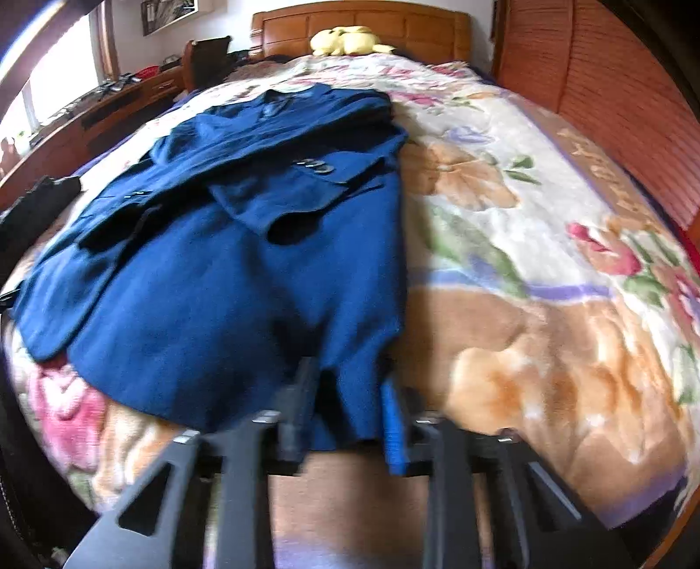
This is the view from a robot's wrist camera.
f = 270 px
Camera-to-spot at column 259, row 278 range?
14.0 cm.
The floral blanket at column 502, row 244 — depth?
18.2 cm.
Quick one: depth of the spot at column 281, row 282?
14.2 cm.
